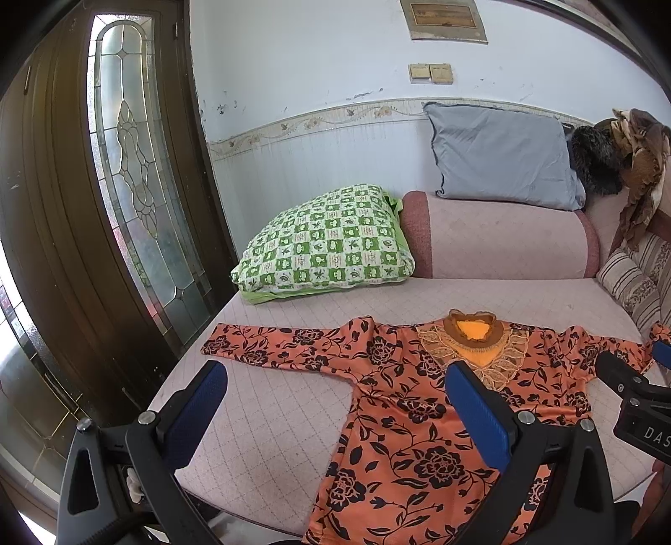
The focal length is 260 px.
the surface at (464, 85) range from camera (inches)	26
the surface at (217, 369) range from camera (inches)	4
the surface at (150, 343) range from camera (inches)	31
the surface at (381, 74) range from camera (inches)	29
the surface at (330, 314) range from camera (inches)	26
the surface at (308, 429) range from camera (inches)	15
